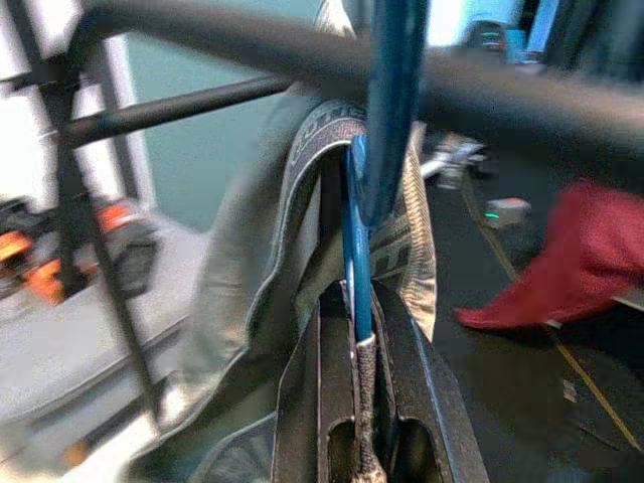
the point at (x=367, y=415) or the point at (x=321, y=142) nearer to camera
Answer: The point at (x=367, y=415), I think.
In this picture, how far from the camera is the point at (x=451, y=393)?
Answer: The camera is 7.3 centimeters from the point at (x=451, y=393).
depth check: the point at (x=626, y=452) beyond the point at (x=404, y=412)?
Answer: yes
